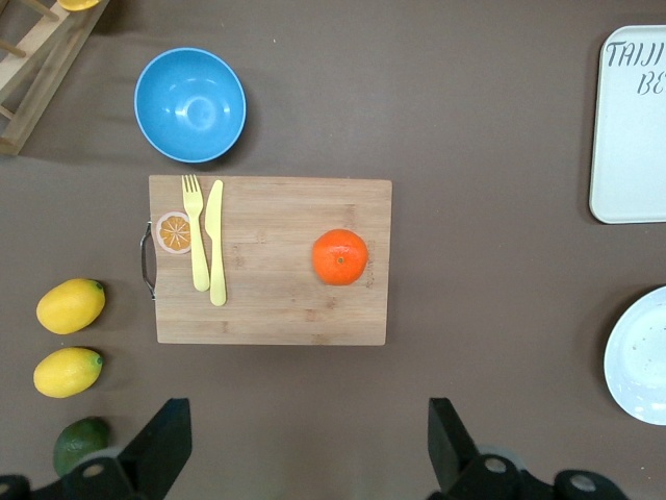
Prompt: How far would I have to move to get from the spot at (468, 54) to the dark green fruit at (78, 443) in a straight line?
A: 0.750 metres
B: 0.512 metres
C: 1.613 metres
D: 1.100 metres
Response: A

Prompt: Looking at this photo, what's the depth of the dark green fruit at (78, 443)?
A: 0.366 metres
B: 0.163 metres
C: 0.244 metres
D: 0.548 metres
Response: D

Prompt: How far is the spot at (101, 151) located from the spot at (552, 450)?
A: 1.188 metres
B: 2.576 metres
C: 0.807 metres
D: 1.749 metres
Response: C

